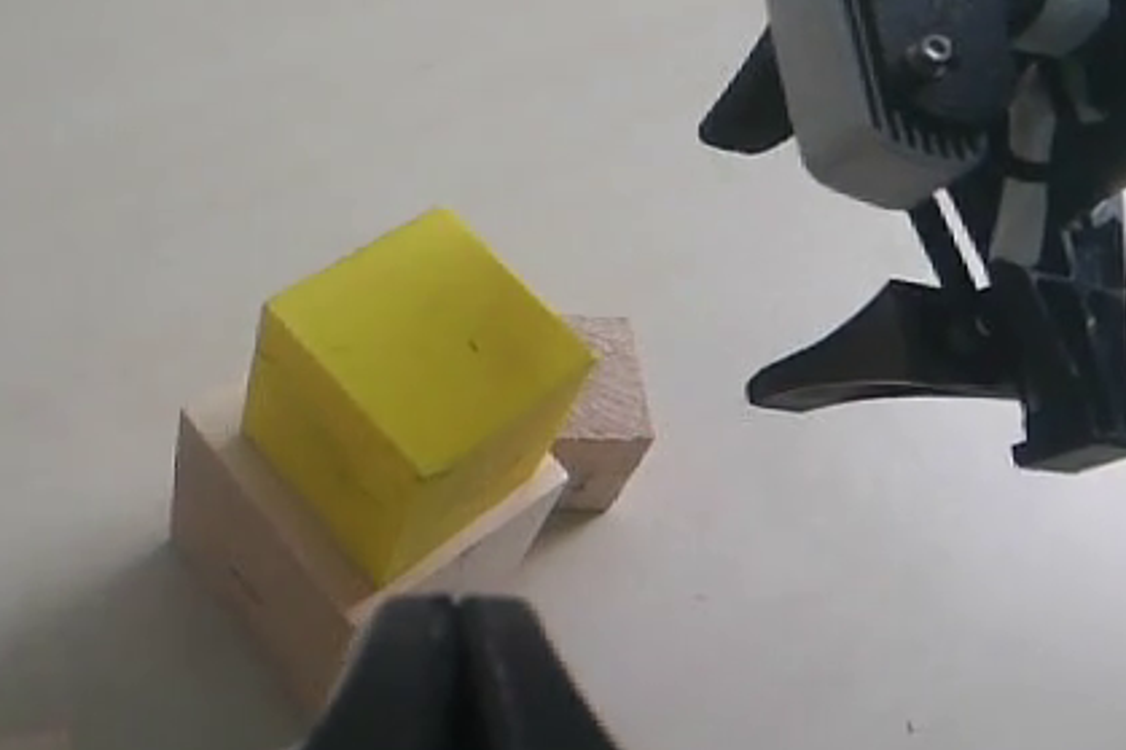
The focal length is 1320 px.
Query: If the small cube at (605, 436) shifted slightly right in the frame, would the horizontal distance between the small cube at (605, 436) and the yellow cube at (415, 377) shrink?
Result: No.
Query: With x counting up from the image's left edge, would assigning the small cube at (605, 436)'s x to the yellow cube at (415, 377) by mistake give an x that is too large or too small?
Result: Too large.
